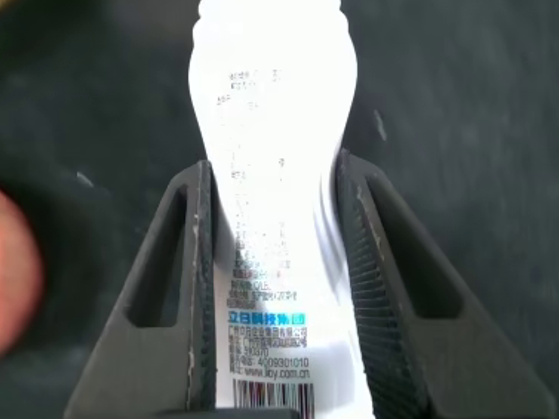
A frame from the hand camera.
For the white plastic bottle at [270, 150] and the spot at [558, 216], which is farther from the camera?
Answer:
the spot at [558, 216]
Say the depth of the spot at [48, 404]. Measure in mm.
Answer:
approx. 164 mm
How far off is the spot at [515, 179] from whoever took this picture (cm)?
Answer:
approx. 21.6 cm
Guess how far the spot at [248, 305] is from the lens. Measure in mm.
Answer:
approx. 109 mm
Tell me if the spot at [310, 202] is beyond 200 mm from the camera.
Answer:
no
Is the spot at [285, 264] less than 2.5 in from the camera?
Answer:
no
